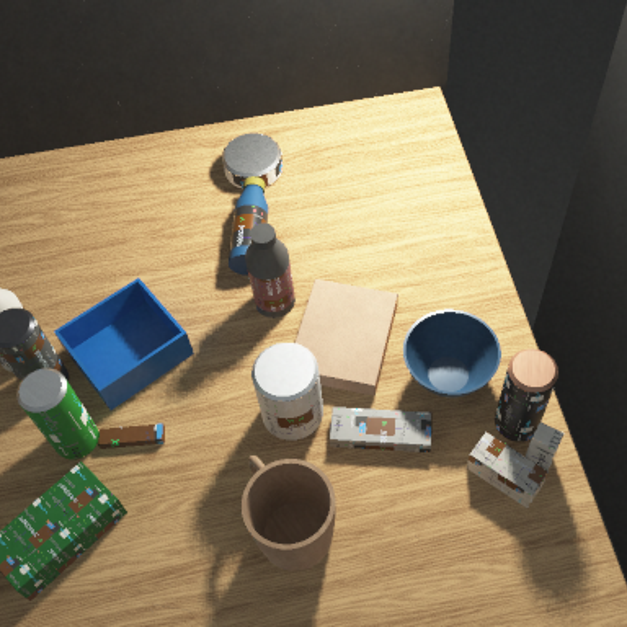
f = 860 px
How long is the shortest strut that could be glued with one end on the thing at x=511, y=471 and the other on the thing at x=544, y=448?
8 mm

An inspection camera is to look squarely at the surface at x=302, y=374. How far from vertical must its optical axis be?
1 deg

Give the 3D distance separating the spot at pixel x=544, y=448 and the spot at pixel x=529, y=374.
91 mm

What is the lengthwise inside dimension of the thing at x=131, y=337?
114 mm

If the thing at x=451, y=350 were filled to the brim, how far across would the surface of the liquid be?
109 mm

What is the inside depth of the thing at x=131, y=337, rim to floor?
47 mm

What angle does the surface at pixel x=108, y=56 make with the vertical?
0 deg

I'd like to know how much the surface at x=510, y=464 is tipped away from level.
0 deg

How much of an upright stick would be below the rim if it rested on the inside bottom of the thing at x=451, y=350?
58 mm

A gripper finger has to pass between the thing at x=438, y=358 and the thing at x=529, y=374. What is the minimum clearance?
17 mm

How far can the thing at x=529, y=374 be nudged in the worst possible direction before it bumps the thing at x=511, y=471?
22 mm

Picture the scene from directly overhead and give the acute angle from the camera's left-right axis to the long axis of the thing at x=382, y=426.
6 deg

